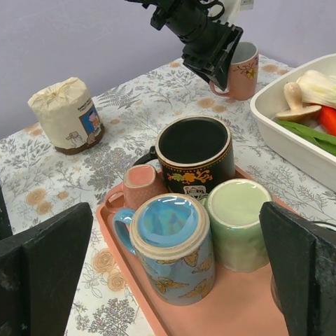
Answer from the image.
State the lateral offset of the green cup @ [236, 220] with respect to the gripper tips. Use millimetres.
65 mm right
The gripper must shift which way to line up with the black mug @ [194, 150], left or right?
right
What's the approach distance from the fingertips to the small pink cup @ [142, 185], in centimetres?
15.3 cm
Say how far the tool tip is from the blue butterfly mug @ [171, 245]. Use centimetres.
15.0 cm
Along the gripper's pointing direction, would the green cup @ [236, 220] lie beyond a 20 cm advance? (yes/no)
no
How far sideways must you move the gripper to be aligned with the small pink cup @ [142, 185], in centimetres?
4.4 cm left
